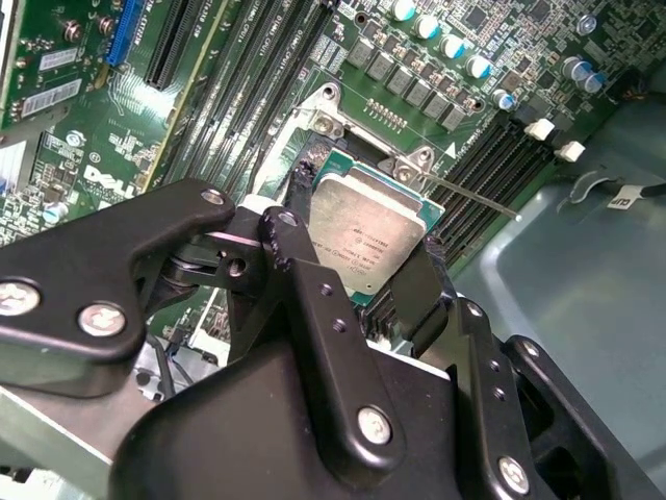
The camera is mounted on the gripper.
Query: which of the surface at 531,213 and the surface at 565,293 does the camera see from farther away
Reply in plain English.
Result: the surface at 531,213
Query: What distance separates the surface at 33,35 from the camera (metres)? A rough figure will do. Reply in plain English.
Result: Depth: 0.12m.
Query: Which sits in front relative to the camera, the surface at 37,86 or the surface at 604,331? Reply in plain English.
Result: The surface at 37,86.
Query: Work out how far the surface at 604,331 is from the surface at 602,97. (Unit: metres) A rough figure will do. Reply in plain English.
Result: 0.11m
